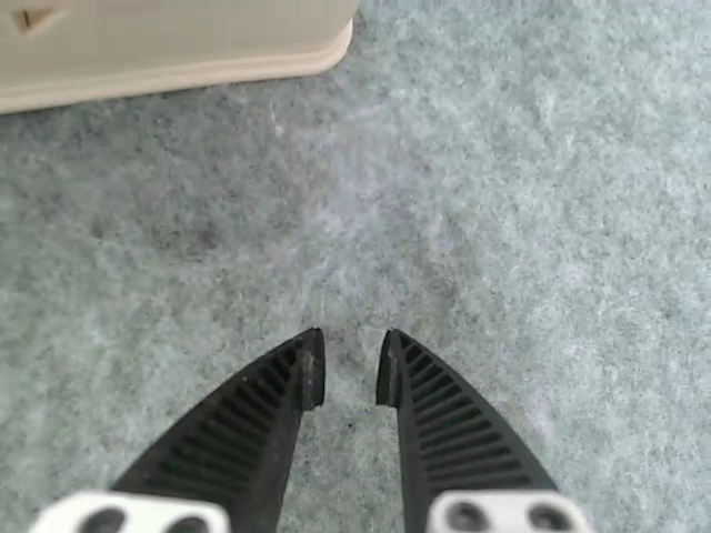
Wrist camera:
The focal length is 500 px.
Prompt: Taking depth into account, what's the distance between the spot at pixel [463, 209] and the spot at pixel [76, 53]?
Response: 12 cm

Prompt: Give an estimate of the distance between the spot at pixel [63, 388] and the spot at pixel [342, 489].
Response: 8 cm

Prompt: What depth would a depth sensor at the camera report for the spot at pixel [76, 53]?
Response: 11 cm

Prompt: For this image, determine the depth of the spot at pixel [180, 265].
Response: 14 cm

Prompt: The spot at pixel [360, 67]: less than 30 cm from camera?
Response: yes

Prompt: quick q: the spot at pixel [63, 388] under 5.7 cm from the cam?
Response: no

